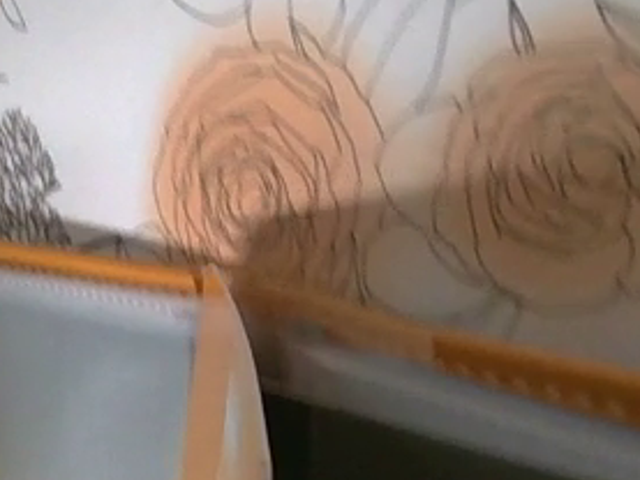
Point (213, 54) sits 12.0 cm from the camera.
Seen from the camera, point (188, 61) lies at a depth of 12.4 cm.
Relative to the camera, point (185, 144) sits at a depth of 12.5 cm.
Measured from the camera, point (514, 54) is 9.3 cm away.
